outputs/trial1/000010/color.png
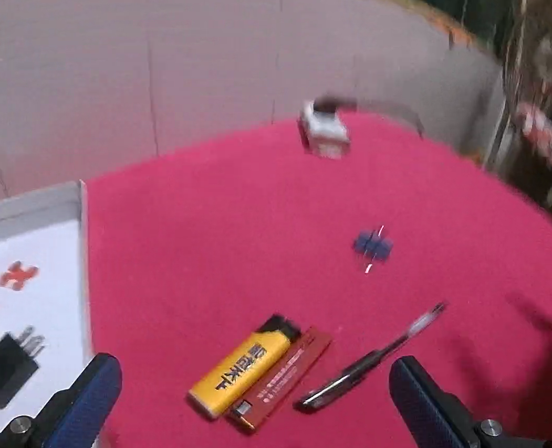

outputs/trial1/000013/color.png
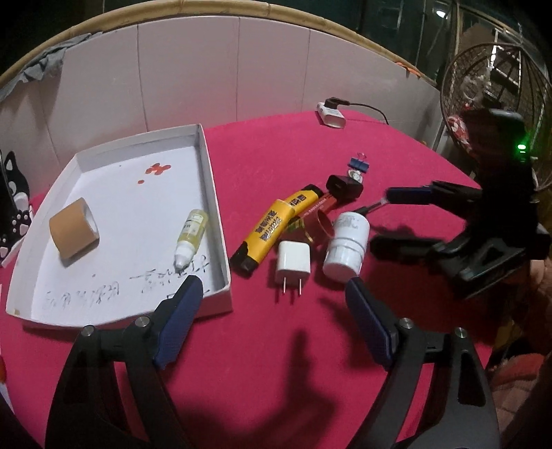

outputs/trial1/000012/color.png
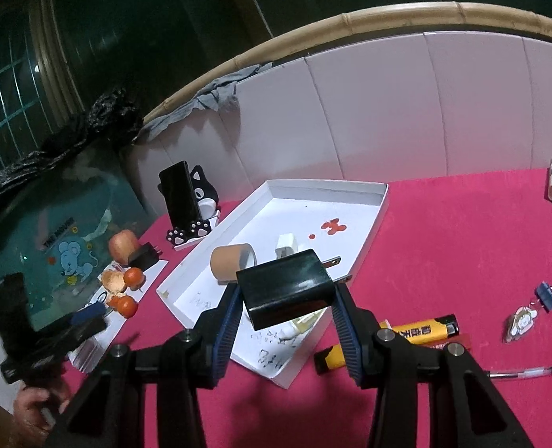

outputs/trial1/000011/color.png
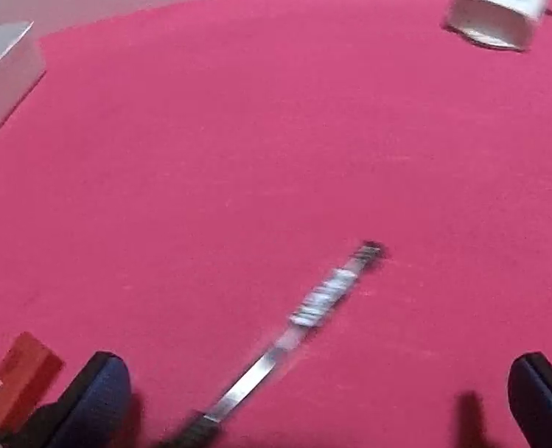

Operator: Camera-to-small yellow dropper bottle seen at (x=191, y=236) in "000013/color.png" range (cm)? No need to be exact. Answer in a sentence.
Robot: The distance between the lens and the small yellow dropper bottle seen at (x=191, y=236) in "000013/color.png" is 18 cm.
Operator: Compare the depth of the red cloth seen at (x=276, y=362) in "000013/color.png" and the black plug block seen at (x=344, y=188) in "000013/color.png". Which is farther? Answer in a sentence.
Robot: Depth comparison of the red cloth seen at (x=276, y=362) in "000013/color.png" and the black plug block seen at (x=344, y=188) in "000013/color.png": the farther is the black plug block.
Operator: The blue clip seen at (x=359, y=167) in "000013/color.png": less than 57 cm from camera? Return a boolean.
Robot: true
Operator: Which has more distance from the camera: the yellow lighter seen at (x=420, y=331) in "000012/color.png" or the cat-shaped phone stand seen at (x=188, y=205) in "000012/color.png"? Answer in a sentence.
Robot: Of the cat-shaped phone stand seen at (x=188, y=205) in "000012/color.png" and the yellow lighter seen at (x=420, y=331) in "000012/color.png", the more distant from the viewpoint is the cat-shaped phone stand.
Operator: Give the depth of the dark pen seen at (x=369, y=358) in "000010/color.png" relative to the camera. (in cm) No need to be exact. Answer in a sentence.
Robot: The z-distance from the camera to the dark pen seen at (x=369, y=358) in "000010/color.png" is 19 cm.
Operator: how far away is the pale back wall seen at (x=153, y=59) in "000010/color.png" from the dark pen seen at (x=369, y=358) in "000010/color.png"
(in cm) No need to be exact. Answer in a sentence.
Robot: As the crow flies, the dark pen seen at (x=369, y=358) in "000010/color.png" to the pale back wall seen at (x=153, y=59) in "000010/color.png" is 36 cm.
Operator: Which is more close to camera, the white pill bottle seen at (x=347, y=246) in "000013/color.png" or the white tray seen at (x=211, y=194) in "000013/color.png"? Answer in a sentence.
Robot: Looking at the white pill bottle seen at (x=347, y=246) in "000013/color.png" and the white tray seen at (x=211, y=194) in "000013/color.png", the camera sits closer to the white pill bottle.
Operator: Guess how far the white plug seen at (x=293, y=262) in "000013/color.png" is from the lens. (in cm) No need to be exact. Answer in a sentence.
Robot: In camera coordinates, the white plug seen at (x=293, y=262) in "000013/color.png" has a depth of 16 cm.
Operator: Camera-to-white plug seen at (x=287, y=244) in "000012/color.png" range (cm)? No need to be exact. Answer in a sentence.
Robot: Along the camera's viewing axis, the white plug seen at (x=287, y=244) in "000012/color.png" is 33 cm out.
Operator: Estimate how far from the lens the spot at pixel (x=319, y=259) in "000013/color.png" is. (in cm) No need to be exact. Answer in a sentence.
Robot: Seen from the camera, the spot at pixel (x=319, y=259) in "000013/color.png" lies at a depth of 20 cm.
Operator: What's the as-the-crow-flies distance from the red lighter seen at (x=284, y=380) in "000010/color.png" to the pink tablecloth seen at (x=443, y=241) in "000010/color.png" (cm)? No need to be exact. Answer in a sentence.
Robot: The vector from the red lighter seen at (x=284, y=380) in "000010/color.png" to the pink tablecloth seen at (x=443, y=241) in "000010/color.png" has a length of 23 cm.
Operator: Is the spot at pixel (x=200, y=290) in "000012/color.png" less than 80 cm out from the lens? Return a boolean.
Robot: true
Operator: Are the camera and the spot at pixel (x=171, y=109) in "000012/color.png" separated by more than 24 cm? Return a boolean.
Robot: true
